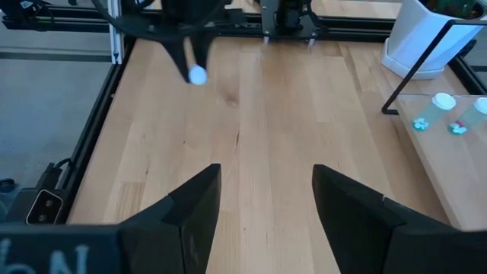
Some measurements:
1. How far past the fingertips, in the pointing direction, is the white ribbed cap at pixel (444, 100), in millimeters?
241 millimeters.
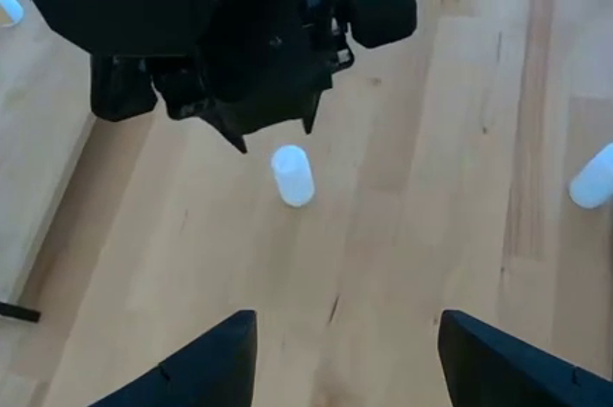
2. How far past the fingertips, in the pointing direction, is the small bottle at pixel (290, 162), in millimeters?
297 millimeters.
